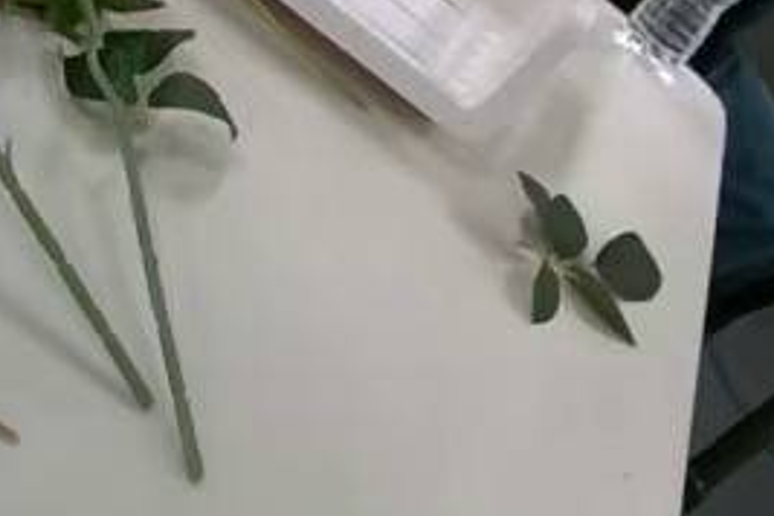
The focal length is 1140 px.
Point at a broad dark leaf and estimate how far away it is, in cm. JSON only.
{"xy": [630, 271], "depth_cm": 71.7}
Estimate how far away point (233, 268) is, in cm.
51.5
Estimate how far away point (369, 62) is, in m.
0.674
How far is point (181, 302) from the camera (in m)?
0.480
